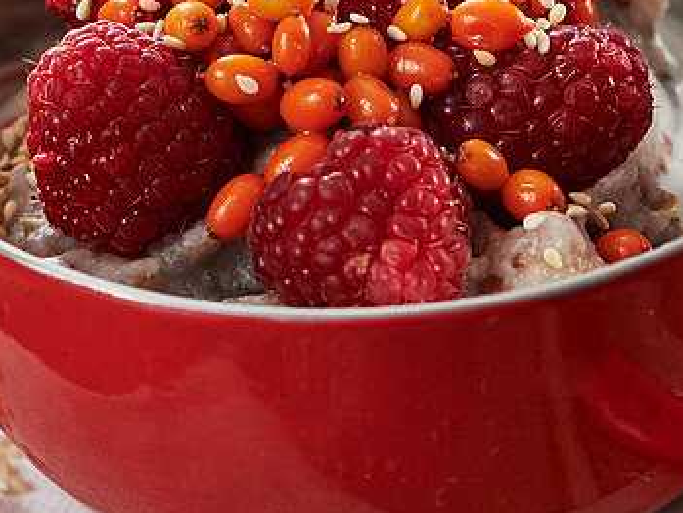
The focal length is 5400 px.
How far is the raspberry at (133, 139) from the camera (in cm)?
61.7
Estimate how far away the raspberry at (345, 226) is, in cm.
60.2
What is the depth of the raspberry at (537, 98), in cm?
62.4
